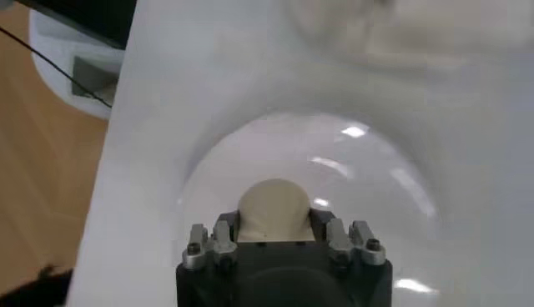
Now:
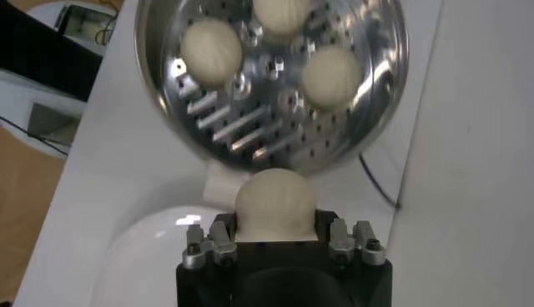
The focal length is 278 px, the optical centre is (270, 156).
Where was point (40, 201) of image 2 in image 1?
[90, 168]
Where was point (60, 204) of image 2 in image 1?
[119, 124]
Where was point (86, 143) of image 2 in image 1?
[145, 41]
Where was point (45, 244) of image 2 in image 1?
[106, 176]
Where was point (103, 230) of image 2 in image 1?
[175, 156]
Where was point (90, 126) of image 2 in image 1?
[148, 18]
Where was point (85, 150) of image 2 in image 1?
[144, 51]
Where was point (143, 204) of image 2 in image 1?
[226, 119]
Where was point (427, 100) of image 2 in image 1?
out of view
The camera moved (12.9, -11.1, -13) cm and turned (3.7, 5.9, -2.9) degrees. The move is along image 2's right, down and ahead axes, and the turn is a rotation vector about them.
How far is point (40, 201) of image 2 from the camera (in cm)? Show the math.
In image 1: (90, 168)
Lens distortion: small
With the camera's turn undone = (90, 168) rotated by (-3.7, -5.9, 2.9) degrees = (45, 177)
Disparity in y = 177 - 201 = -24 px
Pixels from centre = 177 - 156 = 21 px
Depth = (focal length * move down - pixels from centre * move ahead) / disparity = (278 * (-11.1) - 21 * (-13)) / (-24) = (-3085.8 - (-273)) / (-24) = -2812.8 / (-24) = 117.2 cm
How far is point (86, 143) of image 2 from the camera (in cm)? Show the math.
In image 1: (145, 41)
Lens distortion: small
With the camera's turn undone = (145, 41) rotated by (-3.7, -5.9, 2.9) degrees = (118, 49)
Disparity in y = 49 - 143 = -94 px
Pixels from centre = 49 - 156 = -107 px
Depth = (focal length * move down - pixels from centre * move ahead) / disparity = (278 * (-11.1) - (-107) * (-13)) / (-94) = (-3085.8 - 1391) / (-94) = -4476.8 / (-94) = 47.6 cm
